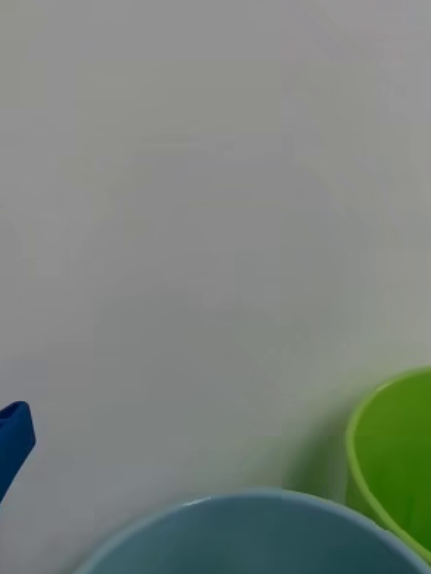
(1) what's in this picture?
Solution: A mostly bare pale surface with a light blue and a lime green round container partly in view along the bottom and right, plus the tip of a dark blue object on the left.
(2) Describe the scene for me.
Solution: A plain, pale grey-white surface fills most of the view. A light blue round container sits at the bottom edge with a lime green one to its right, both cut off by the frame. The end of a dark blue object, possibly a handle, pokes in at the lower left.
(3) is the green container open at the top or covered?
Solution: Open at the top
(4) camera to point (286, 19) distance pls
Answer in millimeters. No need to be exact.
Solution: Around 218 millimetres.
